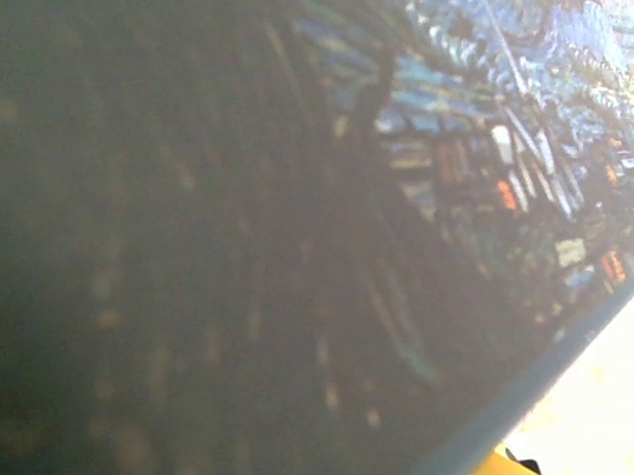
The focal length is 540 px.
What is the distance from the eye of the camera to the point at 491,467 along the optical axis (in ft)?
0.22

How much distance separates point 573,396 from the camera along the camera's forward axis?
622 mm

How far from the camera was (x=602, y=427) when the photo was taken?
59.8 cm

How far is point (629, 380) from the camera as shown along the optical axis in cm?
59.9

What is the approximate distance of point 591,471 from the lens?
1.937 feet
